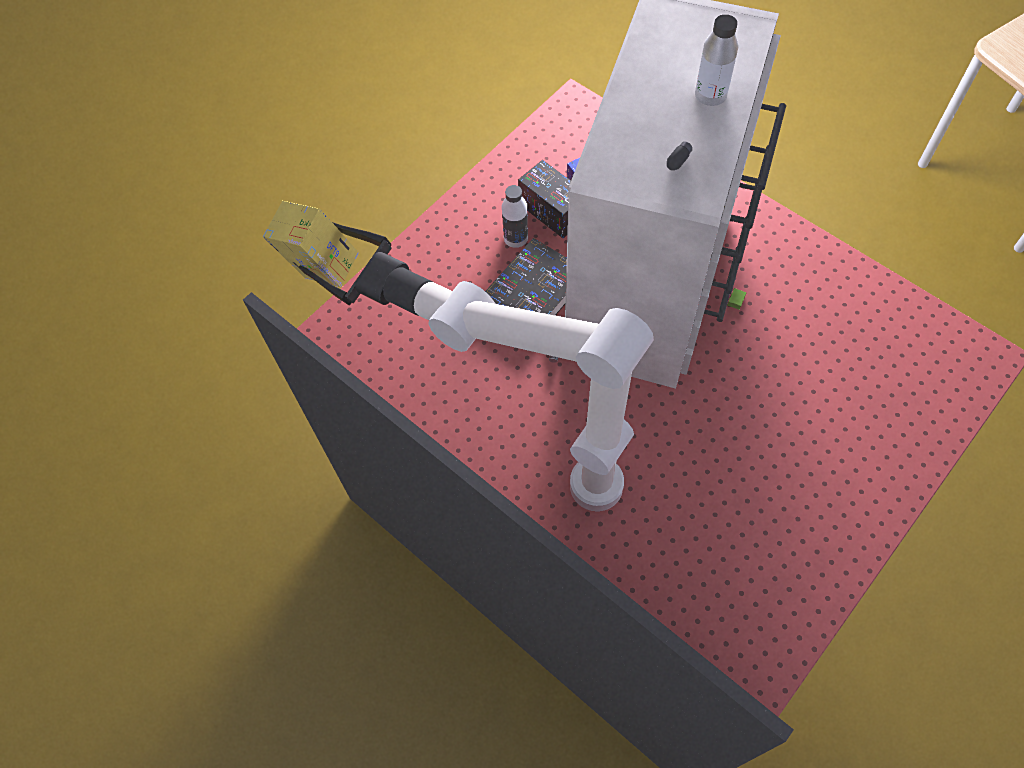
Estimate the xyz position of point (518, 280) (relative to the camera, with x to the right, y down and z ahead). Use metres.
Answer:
(0.012, -0.191, 1.733)

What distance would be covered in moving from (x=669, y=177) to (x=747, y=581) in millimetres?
652

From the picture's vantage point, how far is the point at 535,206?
1803 mm

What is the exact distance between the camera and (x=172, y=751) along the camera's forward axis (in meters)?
2.162

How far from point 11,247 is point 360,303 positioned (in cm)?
165.3

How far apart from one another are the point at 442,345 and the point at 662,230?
1.838 feet

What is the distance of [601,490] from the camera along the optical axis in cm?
152.0

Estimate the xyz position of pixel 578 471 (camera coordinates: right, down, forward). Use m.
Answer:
(0.110, 0.144, 1.552)

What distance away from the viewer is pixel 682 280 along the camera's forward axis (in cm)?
136.7

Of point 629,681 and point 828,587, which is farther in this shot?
point 629,681

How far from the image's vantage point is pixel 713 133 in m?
1.310

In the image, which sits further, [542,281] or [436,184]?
[436,184]

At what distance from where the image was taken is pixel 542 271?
174.0 centimetres

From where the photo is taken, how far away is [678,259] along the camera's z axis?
52.20 inches

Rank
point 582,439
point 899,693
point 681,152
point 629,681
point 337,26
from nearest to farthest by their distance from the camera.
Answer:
point 681,152 < point 582,439 < point 629,681 < point 899,693 < point 337,26

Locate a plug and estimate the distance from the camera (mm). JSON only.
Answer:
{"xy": [679, 156], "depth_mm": 1268}

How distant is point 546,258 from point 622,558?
22.76 inches

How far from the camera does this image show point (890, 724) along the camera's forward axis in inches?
84.05

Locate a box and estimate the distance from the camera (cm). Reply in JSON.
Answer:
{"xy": [547, 196], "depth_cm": 176.1}
